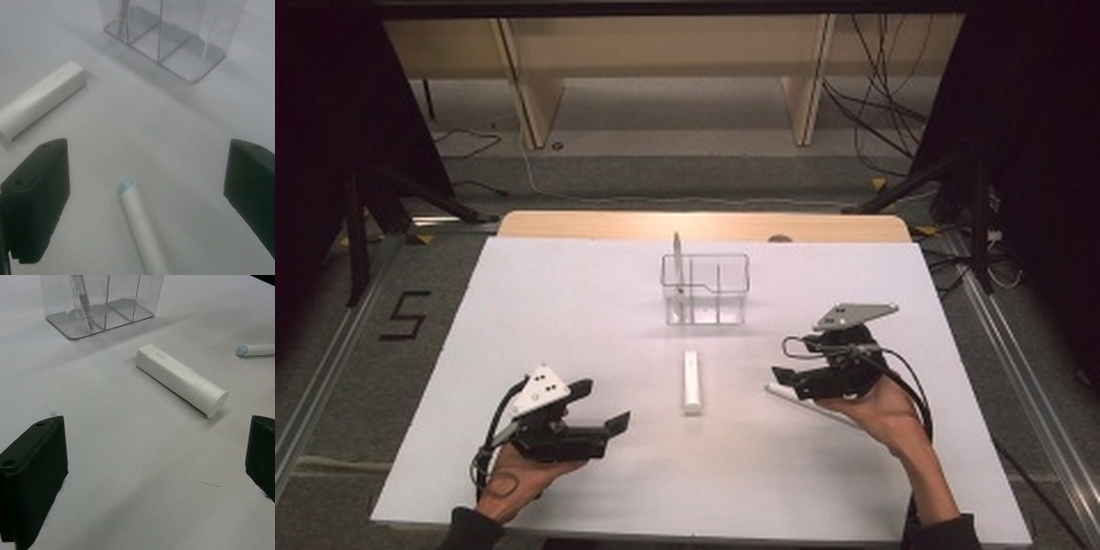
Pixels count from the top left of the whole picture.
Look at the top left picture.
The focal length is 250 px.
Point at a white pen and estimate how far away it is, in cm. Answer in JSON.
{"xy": [142, 228], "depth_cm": 16.6}
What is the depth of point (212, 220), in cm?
17.1
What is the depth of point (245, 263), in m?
0.16
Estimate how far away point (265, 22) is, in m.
0.27
